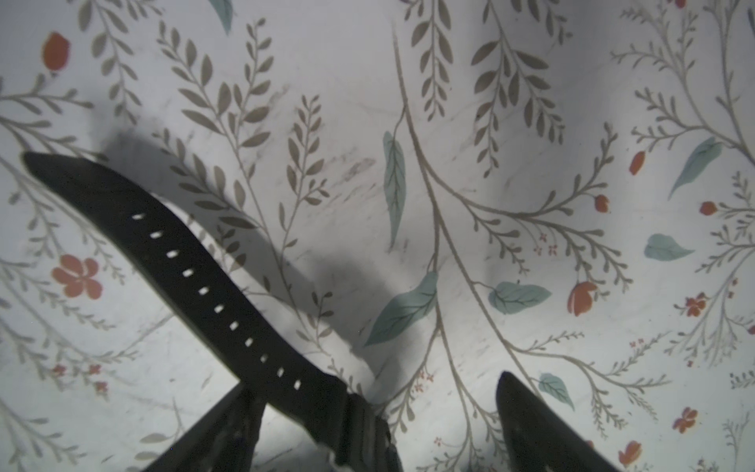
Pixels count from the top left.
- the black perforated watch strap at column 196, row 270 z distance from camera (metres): 0.084
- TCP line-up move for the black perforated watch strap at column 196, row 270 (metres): 0.057 left, 0.041 up
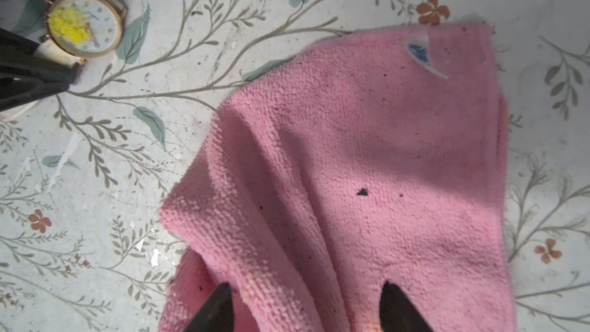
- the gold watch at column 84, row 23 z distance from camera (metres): 0.153
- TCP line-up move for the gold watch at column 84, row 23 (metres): 0.119 left, 0.066 up
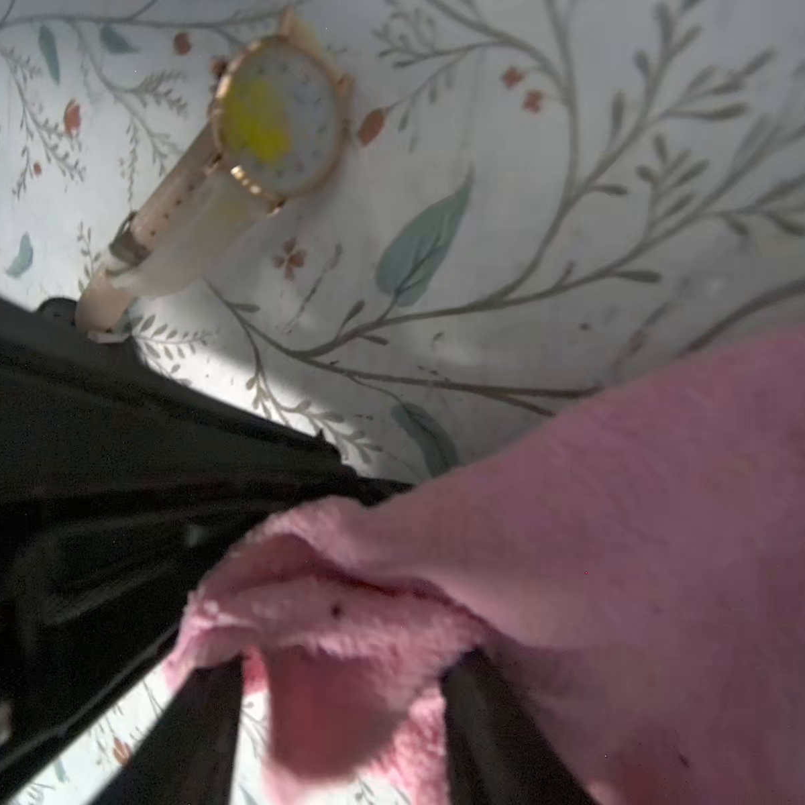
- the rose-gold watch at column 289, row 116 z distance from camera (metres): 0.108
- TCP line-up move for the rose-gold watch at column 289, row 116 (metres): 0.015 left, 0.095 up
